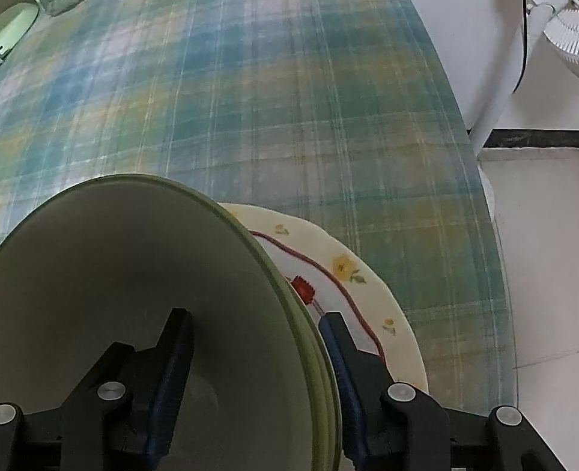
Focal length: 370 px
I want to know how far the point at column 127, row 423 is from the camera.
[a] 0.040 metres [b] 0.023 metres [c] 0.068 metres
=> [c]
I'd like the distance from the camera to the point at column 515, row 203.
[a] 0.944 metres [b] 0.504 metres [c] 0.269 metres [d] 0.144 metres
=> [a]
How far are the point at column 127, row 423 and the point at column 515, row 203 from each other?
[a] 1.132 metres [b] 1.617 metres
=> [a]
